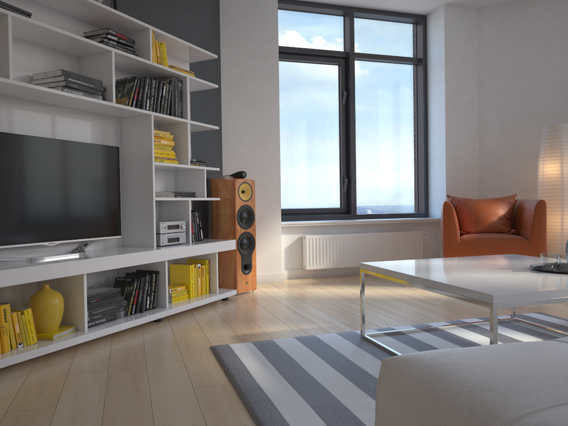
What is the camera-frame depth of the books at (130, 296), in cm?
329.5
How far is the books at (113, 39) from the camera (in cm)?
331.4
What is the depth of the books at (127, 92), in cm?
338.8
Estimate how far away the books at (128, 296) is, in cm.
326.3
